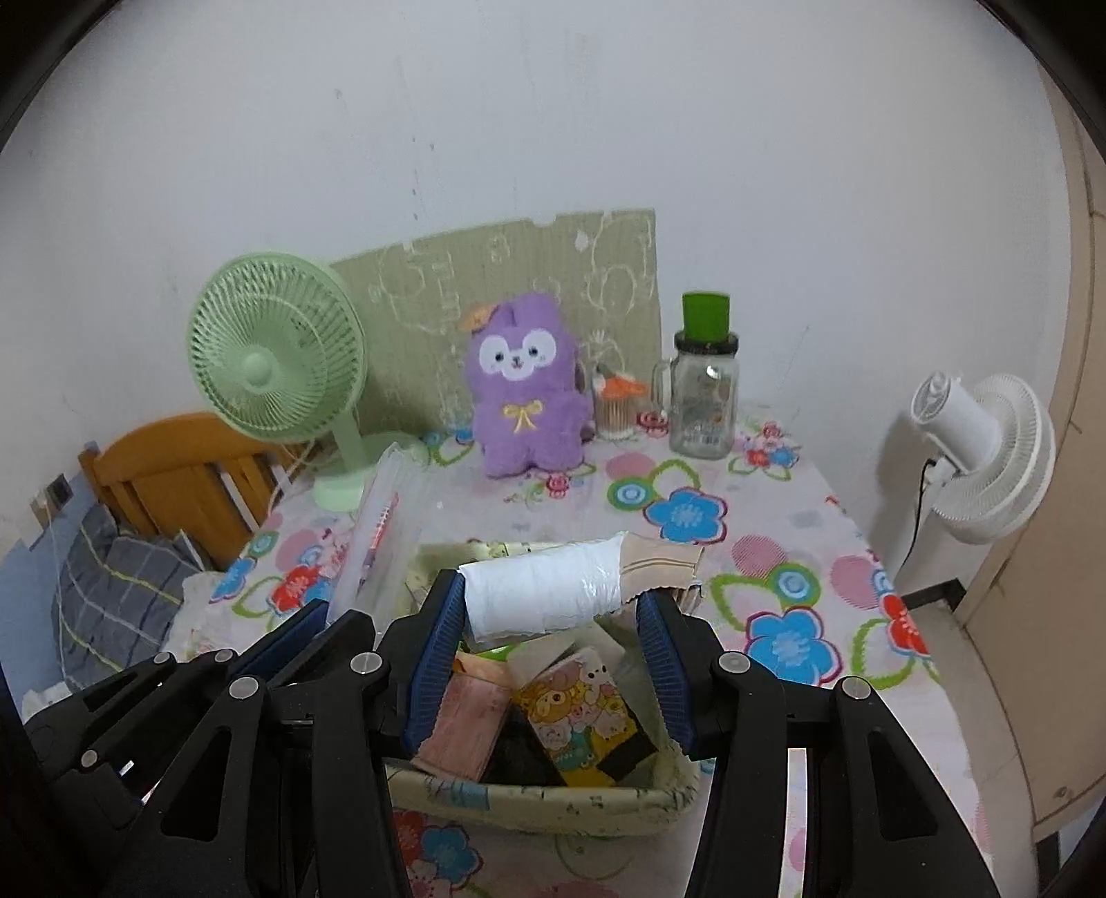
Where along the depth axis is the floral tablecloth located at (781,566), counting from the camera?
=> 32.2 cm.
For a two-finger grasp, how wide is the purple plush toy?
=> 12.4 cm.
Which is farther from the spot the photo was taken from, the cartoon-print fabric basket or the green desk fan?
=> The green desk fan.
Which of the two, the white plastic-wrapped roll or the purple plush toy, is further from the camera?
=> The purple plush toy.
